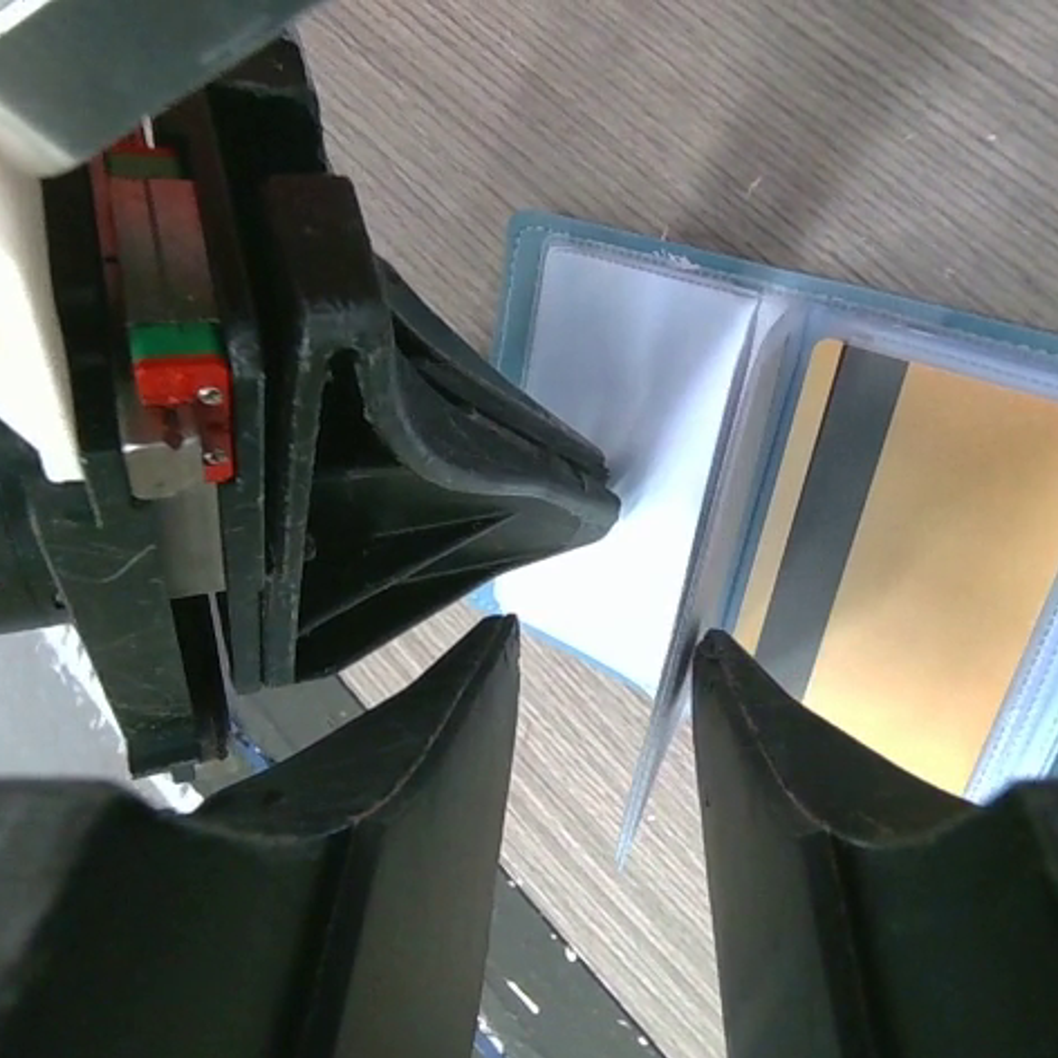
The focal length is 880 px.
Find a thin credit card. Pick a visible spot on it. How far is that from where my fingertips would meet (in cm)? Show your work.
Where the fingertips would meet: pixel (601, 643), depth ≈ 14.9 cm
Thin credit card: pixel (935, 487), depth ≈ 16.6 cm
Ahead = object depth - fingertip depth = 16.6 - 14.9 = 1.7 cm
Right of the fingertips ≈ 6.3 cm
Down from the fingertips ≈ -2.7 cm
Straight-line distance = sqrt(ahead^2 + right^2 + down^2) = sqrt(1.7^2 + 6.3^2 + (-2.7)^2) = 7.1 cm
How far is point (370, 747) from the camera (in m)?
0.090
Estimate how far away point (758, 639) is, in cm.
19.4
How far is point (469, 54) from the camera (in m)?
0.203
